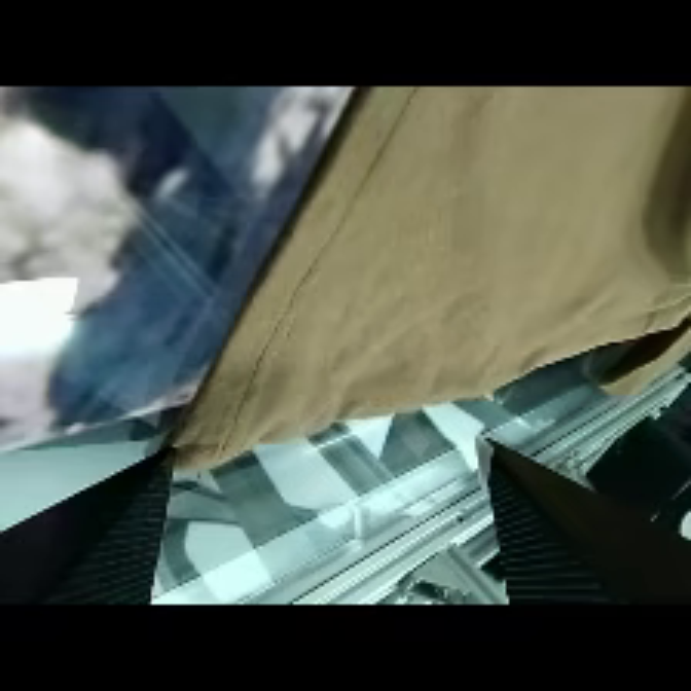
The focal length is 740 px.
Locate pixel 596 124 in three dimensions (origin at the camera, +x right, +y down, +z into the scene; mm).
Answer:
(79, -67, 214)

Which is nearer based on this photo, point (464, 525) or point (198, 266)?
point (198, 266)

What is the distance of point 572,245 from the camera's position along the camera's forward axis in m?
0.268

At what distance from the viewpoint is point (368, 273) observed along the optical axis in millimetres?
187

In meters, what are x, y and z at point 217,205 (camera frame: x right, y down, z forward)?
(-0.019, -0.028, 0.135)

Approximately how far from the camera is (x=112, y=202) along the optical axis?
119mm

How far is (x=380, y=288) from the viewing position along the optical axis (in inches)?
7.76

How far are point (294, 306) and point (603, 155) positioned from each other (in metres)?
0.121

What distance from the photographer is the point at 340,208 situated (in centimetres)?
15.9

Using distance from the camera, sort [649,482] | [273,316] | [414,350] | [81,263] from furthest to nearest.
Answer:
[649,482]
[414,350]
[273,316]
[81,263]

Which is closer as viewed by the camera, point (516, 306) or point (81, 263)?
point (81, 263)

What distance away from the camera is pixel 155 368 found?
156 mm

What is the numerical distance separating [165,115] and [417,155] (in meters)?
0.068

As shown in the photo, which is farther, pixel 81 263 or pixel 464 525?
pixel 464 525

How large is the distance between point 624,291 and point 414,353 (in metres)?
0.150

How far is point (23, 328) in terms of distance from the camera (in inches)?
4.93

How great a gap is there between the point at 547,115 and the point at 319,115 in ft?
0.271

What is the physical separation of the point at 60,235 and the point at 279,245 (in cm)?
5.0

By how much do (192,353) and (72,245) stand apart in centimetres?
4.6

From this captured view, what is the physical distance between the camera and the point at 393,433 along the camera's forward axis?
29.0cm

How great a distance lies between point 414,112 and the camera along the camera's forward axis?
0.501 ft

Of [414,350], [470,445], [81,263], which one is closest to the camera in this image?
[81,263]

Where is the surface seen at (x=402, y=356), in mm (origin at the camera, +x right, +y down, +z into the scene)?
(26, 0, 239)
